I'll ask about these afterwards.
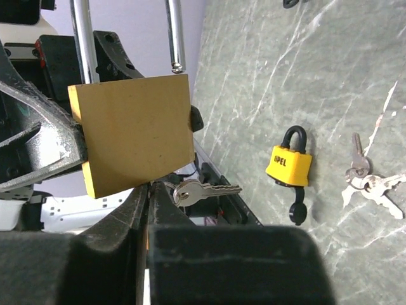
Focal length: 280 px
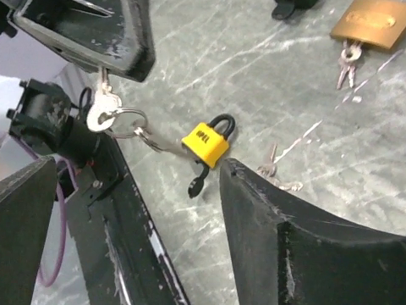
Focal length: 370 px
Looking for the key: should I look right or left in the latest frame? Left
